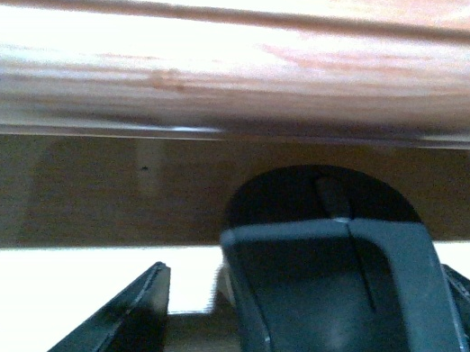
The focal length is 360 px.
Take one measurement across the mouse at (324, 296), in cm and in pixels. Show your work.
True size ~ 5.0 cm
Edges: (236, 311), (445, 277)
Size in pixels = sqrt((445 - 236)**2 + (311 - 277)**2) = 212 px
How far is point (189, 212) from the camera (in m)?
0.115
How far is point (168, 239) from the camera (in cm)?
11.0
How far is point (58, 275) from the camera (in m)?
0.102
